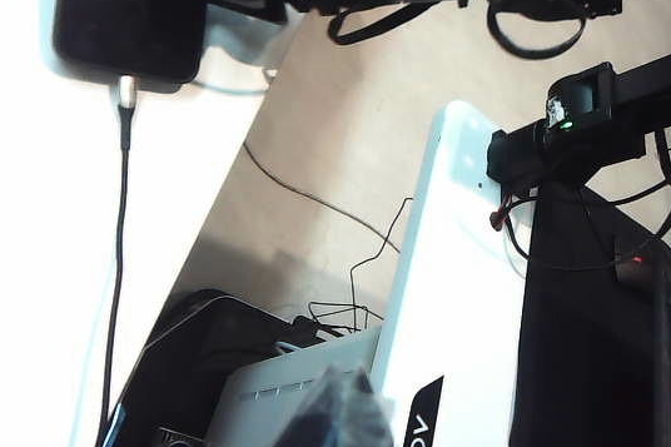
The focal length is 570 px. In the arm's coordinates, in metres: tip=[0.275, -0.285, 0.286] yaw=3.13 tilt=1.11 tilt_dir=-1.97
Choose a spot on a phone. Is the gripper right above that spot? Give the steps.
Phone: pixel (127, 24)
Going straight down, the gripper lands at: (61, 412)
Offset right in the image ≈ -0.024 m, ignoring height (the point only appears right of the landing spot because of the viewpoint)
Offset up in the image ≈ 0.206 m
Image right, in the arm's axes = (cos(yaw), sin(yaw)) = (cos(3.13), sin(3.13)) = (-1.000, 0.012)
Image up, in the arm's axes = (-sin(yaw), cos(yaw)) = (-0.012, -1.000)
Move = offset right · image right + offset up · image up = -0.024 · (-1.000, 0.012) + 0.206 · (-0.012, -1.000) = (0.022, -0.206) m
Target = tip + move = (0.275, -0.285) + (0.022, -0.206) = (0.297, -0.491) m
Distance to move = √(0.022² + (-0.206)²) = 0.207 m
Lined up (within 0.02 m)? 0.207 ≥ 0.02, so no
